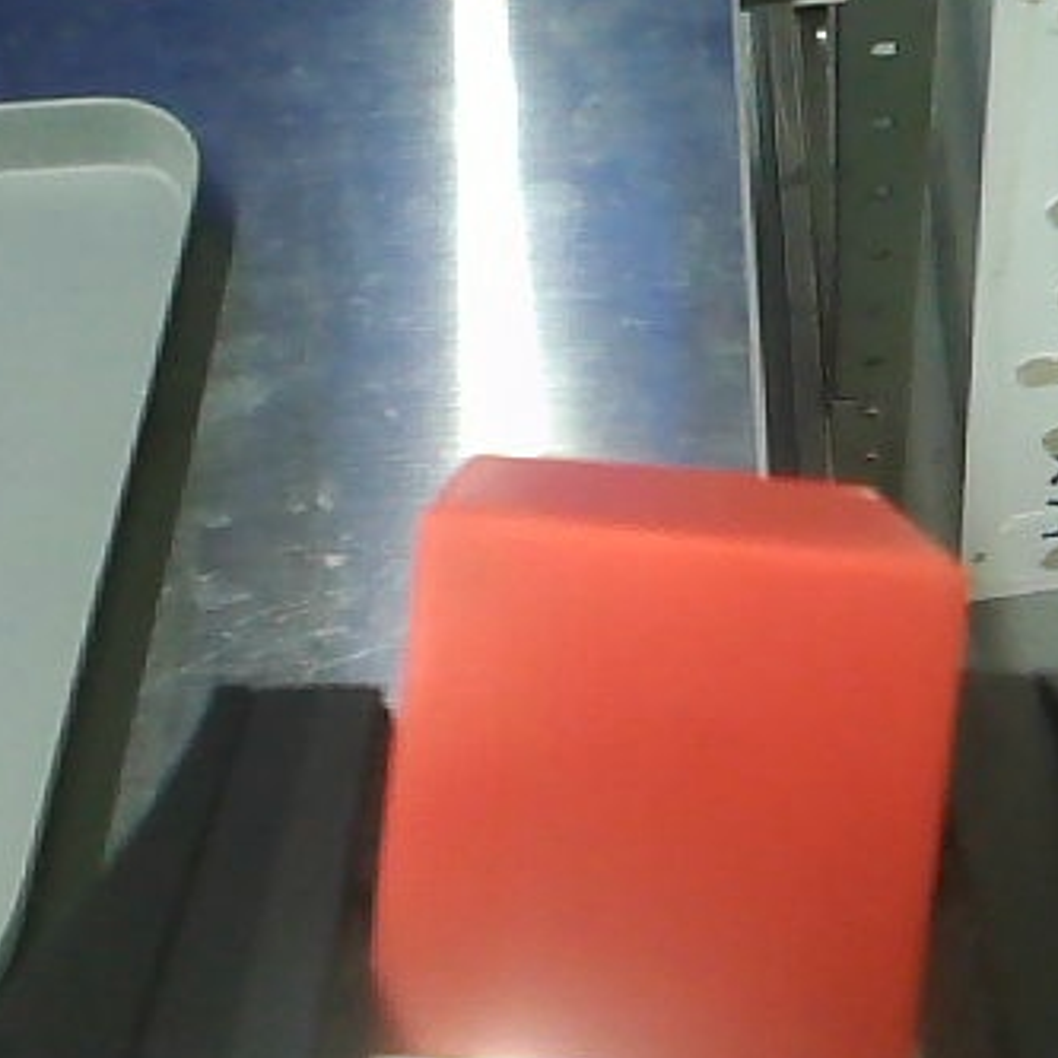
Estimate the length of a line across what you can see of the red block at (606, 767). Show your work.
True size ≈ 3.1 cm
Edges: (396, 745), (942, 803)
Size in the image = √((942 - 396)² + (803 - 745)²) = 549 px
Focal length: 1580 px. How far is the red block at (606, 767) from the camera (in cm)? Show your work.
Distance = focal length · true size / size in the image = 1580 · 3.1 / 549 = 8.9 cm
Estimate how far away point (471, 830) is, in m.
0.09
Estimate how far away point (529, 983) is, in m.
0.09
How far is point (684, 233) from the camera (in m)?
0.38
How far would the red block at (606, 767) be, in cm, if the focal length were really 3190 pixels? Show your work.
Distance = focal length · true size / size in the image = 3190 · 3.1 / 549 = 18.0 cm
